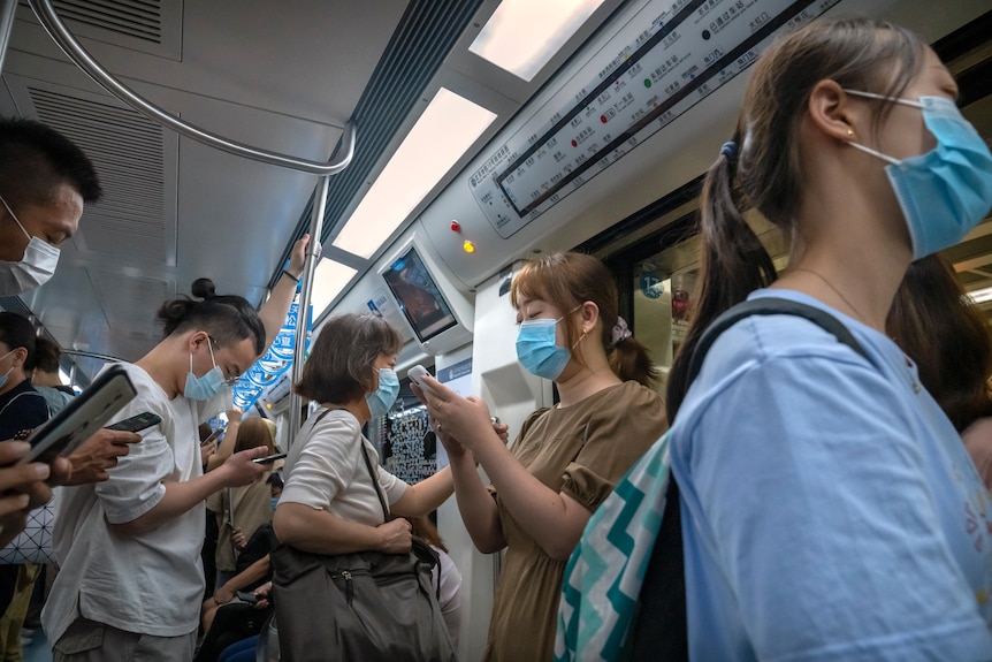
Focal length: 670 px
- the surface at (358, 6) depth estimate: 1.80 metres
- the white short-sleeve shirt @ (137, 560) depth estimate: 1.56 metres
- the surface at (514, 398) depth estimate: 2.31 metres
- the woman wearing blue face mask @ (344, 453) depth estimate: 1.58 metres
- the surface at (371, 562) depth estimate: 1.52 metres
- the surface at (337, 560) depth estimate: 1.48 metres
